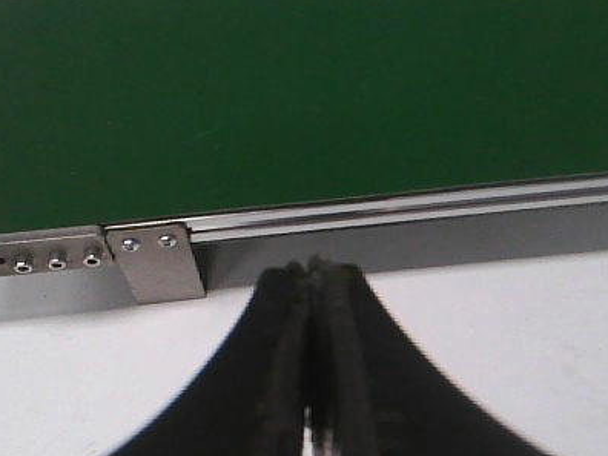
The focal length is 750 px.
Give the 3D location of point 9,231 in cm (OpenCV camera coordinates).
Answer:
(-12.2, 0.1, 31.7)

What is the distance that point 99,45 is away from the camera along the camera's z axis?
1.216 ft

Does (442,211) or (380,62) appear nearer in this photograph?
(442,211)

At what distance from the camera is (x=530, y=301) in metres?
0.368

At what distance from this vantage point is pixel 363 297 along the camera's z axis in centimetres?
10.5

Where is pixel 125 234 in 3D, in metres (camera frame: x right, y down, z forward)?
(-0.075, 0.002, 0.319)

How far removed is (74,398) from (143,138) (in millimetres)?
121

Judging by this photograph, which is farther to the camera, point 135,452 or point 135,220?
point 135,220

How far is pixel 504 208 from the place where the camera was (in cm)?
33.0

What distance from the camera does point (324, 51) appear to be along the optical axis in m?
0.363

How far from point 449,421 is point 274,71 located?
29.9 cm

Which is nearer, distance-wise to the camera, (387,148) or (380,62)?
(387,148)

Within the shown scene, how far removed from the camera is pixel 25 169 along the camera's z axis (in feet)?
1.093

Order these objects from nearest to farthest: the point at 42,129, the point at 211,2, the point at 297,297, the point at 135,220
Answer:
the point at 297,297 → the point at 135,220 → the point at 42,129 → the point at 211,2

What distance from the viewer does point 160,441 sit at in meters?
0.072

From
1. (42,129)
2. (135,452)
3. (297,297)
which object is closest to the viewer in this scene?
(135,452)

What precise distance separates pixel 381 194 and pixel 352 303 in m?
0.220

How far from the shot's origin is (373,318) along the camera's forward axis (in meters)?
0.099

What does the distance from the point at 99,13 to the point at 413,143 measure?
17.9cm

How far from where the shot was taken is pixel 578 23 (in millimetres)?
365

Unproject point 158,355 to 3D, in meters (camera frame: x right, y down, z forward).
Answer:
(-0.068, 0.059, 0.362)

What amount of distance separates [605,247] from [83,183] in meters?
0.254

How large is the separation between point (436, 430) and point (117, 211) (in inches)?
10.42
